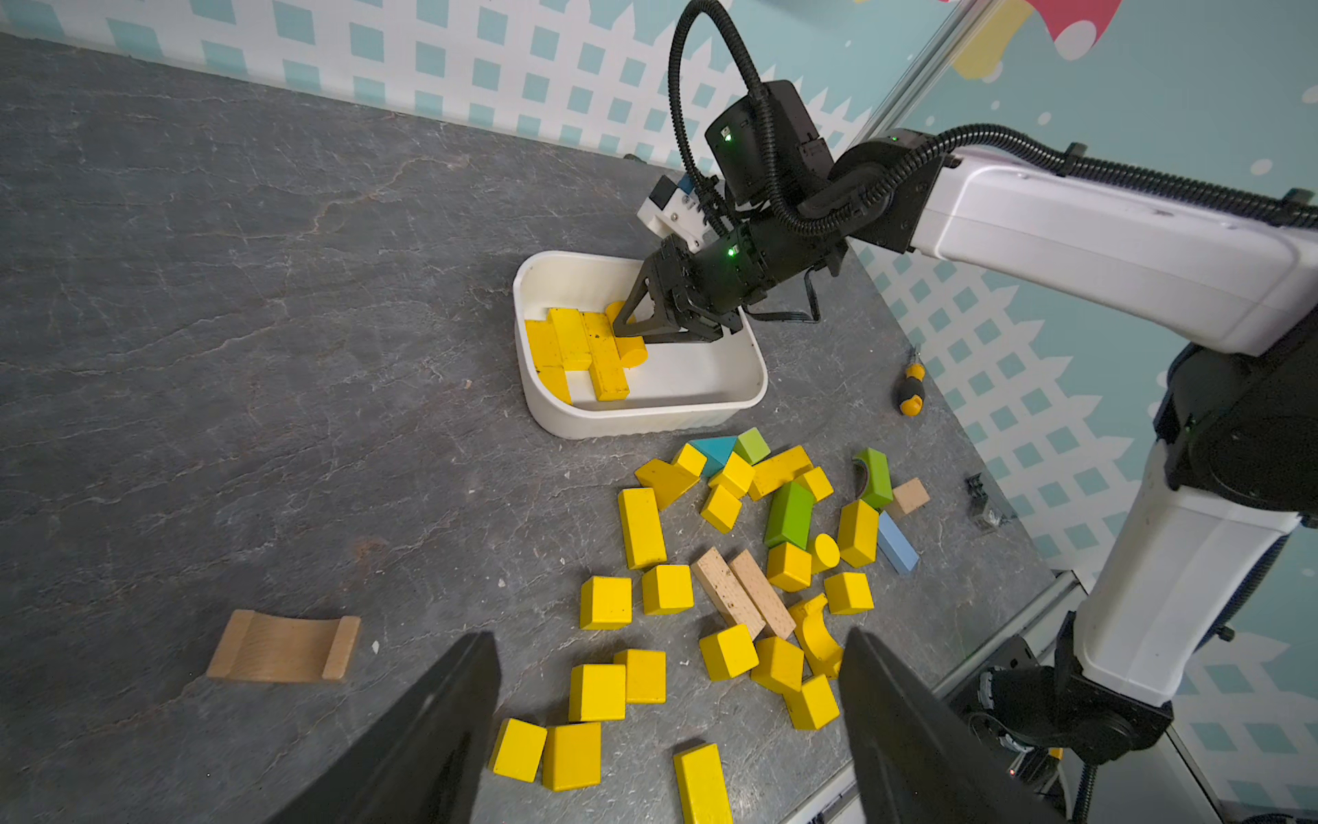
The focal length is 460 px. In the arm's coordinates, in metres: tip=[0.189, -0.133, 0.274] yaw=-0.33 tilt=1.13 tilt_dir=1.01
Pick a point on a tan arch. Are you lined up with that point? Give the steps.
Tan arch: at (285, 645)
Spot straight below the gripper: (480, 717)
Error right in the picture ≈ -0.113 m
Error up in the picture ≈ 0.030 m
Picture right, in the arm's axes = (cos(yaw), sin(yaw)) = (cos(-0.33), sin(-0.33)) = (0.946, -0.324)
Picture up, in the arm's axes = (-sin(yaw), cos(yaw)) = (0.324, 0.946)
Move = error right × picture right + error up × picture up = -0.113 × (0.946, -0.324) + 0.030 × (0.324, 0.946) = (-0.097, 0.065) m
New position = tip + move = (0.189, -0.133) + (-0.097, 0.065) = (0.092, -0.068) m
Length of the move = √((-0.097)² + 0.065²) = 0.117 m
Lined up (within 0.02 m)? 0.117 ≥ 0.02, so no
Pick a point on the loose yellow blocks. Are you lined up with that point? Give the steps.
Loose yellow blocks: at (605, 603)
Spot straight below the gripper: (480, 717)
Error right in the picture ≈ 0.068 m
Error up in the picture ≈ 0.064 m
Picture right, in the arm's axes = (cos(yaw), sin(yaw)) = (cos(-0.33), sin(-0.33)) = (0.946, -0.324)
Picture up, in the arm's axes = (-sin(yaw), cos(yaw)) = (0.324, 0.946)
Move = error right × picture right + error up × picture up = 0.068 × (0.946, -0.324) + 0.064 × (0.324, 0.946) = (0.085, 0.039) m
New position = tip + move = (0.189, -0.133) + (0.085, 0.039) = (0.274, -0.094) m
Length of the move = √(0.085² + 0.039²) = 0.094 m
Lined up (within 0.02 m)? 0.094 ≥ 0.02, so no
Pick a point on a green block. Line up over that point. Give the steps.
Green block: at (788, 513)
Spot straight below the gripper: (480, 717)
Error right in the picture ≈ 0.247 m
Error up in the picture ≈ 0.159 m
Picture right, in the arm's axes = (cos(yaw), sin(yaw)) = (cos(-0.33), sin(-0.33)) = (0.946, -0.324)
Picture up, in the arm's axes = (-sin(yaw), cos(yaw)) = (0.324, 0.946)
Move = error right × picture right + error up × picture up = 0.247 × (0.946, -0.324) + 0.159 × (0.324, 0.946) = (0.285, 0.070) m
New position = tip + move = (0.189, -0.133) + (0.285, 0.070) = (0.474, -0.063) m
Length of the move = √(0.285² + 0.070²) = 0.293 m
Lined up already (within 0.02 m)? 0.293 ≥ 0.02, so no
